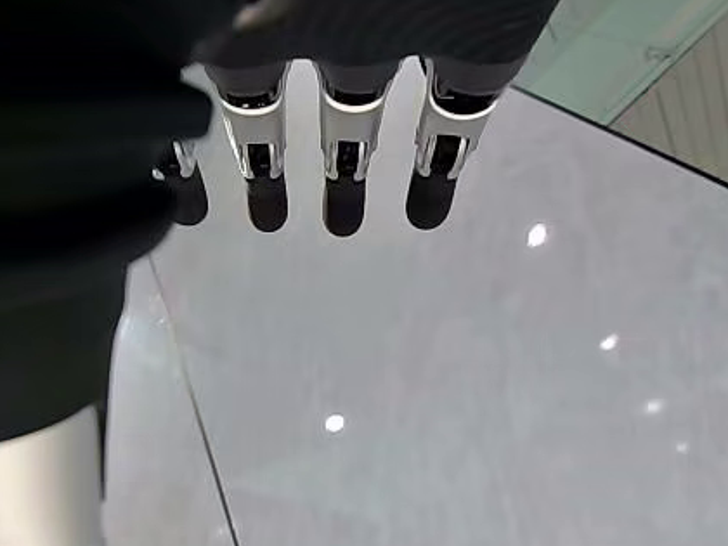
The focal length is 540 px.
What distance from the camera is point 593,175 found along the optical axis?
66.6 cm

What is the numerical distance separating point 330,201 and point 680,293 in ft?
1.578

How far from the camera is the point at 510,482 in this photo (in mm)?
540

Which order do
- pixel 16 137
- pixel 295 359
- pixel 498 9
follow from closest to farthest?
1. pixel 16 137
2. pixel 498 9
3. pixel 295 359

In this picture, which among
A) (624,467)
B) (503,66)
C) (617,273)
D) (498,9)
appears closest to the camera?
(498,9)

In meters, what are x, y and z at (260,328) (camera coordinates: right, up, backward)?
(-0.162, -0.087, -0.830)

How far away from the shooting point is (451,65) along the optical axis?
120 millimetres

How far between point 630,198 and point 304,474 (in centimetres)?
48.9

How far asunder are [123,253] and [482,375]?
0.576m

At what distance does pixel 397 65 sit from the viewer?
128 mm

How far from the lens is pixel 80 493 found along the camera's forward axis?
0.203 feet

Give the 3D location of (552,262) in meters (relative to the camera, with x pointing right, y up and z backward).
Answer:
(0.208, 0.009, -0.633)

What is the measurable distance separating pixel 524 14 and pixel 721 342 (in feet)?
1.747

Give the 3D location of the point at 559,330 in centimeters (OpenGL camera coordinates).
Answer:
(20.6, -6.3, -59.3)

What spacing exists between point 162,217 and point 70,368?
0.076 feet

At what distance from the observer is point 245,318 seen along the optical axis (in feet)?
2.855

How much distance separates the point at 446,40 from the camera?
101 mm

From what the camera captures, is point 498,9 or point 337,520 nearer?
point 498,9

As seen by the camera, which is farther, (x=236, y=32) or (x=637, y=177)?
(x=637, y=177)

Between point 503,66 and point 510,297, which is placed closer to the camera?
point 503,66

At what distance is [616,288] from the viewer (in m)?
0.591

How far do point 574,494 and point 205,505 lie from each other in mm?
464

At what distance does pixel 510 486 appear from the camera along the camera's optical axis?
1.767 ft
